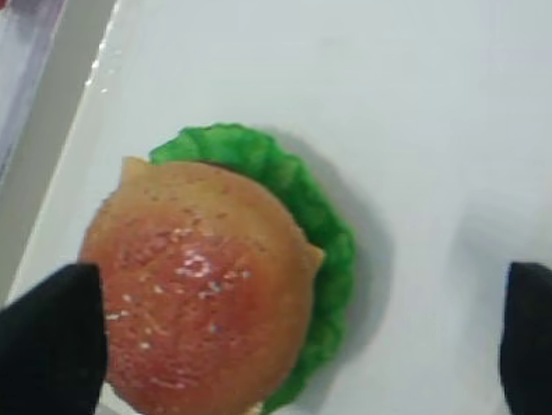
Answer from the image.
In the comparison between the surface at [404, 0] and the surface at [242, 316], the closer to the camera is the surface at [242, 316].
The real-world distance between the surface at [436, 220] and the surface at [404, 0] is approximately 4 inches.
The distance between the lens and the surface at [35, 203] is 14 inches.
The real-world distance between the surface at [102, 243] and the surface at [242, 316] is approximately 2 inches.
